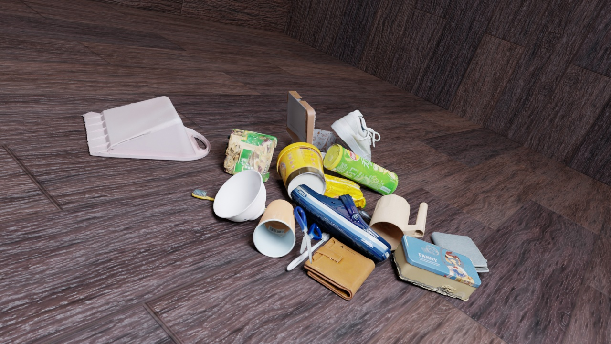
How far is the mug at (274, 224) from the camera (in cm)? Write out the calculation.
Edge pixels: (275, 199), (275, 258)
Physical size across the line of sight ~ 11.4 cm
Size in the image = 258 - 199 = 59 px
Focal length ~ 440 px
Depth = focal length * physical size / size in the image = 440 * 11.4 / 59 = 85.0 cm
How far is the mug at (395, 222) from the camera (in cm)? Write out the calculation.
Edge pixels: (369, 223), (425, 223)
Physical size across the line of sight ~ 12.5 cm
Size in the image = 425 - 369 = 56 px
Depth = focal length * physical size / size in the image = 440 * 12.5 / 56 = 98.2 cm
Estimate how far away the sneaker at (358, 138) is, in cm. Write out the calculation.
Edge pixels: (336, 120), (371, 160)
Physical size across the line of sight ~ 14.8 cm
Size in the image = sqrt((371 - 336)**2 + (160 - 120)**2) = 53 px
Depth = focal length * physical size / size in the image = 440 * 14.8 / 53 = 122.9 cm
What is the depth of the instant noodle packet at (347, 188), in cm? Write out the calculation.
Edge pixels: (326, 184), (365, 199)
Physical size across the line of sight ~ 10.9 cm
Size in the image = sqrt((365 - 326)**2 + (199 - 184)**2) = 42 px
Depth = focal length * physical size / size in the image = 440 * 10.9 / 42 = 114.2 cm
